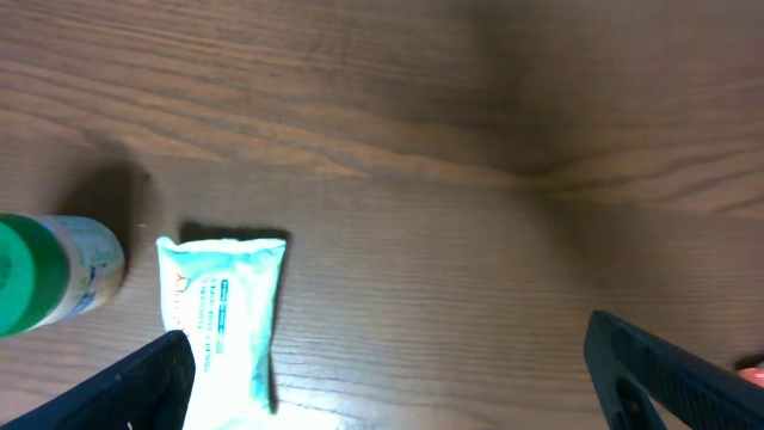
The gripper is over the pale green pouch at 219,274 and must go to the jar at 62,256. Which way across the image should it move, right or left?
Options: left | right
left
If the jar at 62,256 tows the pale green pouch at 219,274 behind it, which way is the pair heading in the image, right or left?
Options: left | right
left
